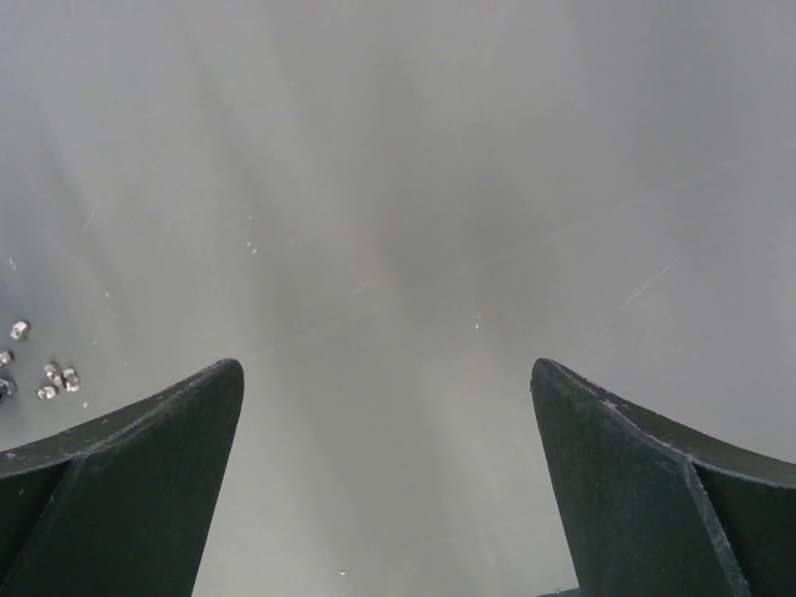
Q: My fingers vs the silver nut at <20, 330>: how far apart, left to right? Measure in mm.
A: 253 millimeters to the left, roughly.
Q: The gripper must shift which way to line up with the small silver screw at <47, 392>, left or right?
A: That's left.
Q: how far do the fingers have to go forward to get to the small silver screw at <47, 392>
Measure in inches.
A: It's 3.4 inches.
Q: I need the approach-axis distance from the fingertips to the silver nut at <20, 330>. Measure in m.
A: 0.117 meters forward.
